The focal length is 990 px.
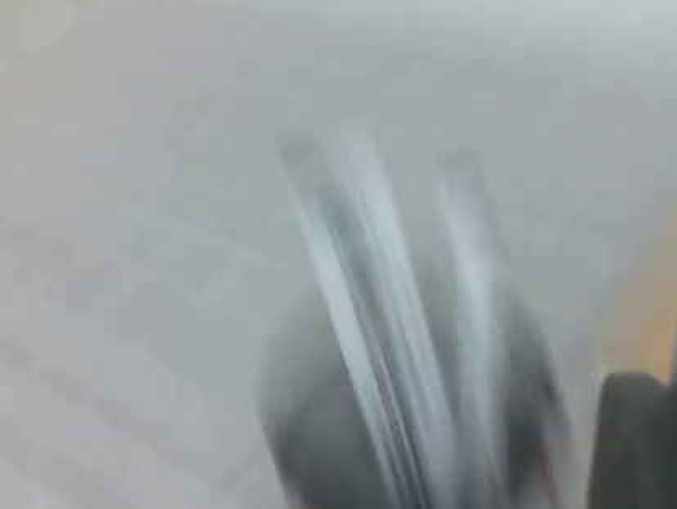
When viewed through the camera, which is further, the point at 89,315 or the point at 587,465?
the point at 89,315

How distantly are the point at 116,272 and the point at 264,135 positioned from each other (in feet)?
0.49

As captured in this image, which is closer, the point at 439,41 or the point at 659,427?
the point at 659,427

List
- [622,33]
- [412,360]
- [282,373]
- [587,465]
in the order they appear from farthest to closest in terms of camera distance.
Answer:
[622,33]
[282,373]
[587,465]
[412,360]

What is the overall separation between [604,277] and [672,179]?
0.08 meters

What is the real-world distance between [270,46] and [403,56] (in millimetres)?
117

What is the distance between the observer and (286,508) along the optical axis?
415 millimetres

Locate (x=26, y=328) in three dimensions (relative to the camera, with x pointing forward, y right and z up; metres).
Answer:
(0.553, -0.174, -0.041)

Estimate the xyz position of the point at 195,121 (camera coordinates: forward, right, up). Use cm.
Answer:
(69.9, -10.1, 9.4)

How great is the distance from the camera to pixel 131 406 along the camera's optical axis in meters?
0.48

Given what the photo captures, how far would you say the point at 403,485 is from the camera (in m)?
0.29

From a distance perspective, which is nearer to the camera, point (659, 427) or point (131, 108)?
point (659, 427)

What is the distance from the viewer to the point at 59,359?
1.720 ft

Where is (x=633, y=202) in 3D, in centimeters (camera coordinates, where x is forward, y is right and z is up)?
(51.9, 15.4, 2.7)

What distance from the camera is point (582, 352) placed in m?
0.45

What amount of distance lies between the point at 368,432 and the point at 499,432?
40 mm

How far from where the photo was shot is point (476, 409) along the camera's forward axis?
0.973ft

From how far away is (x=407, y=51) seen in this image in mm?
699

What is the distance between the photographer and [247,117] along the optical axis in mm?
685

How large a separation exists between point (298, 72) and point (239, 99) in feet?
0.15

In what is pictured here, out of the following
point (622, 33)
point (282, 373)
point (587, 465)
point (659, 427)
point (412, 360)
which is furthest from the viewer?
point (622, 33)

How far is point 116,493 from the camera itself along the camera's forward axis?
0.44 m

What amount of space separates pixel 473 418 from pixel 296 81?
45.2 centimetres
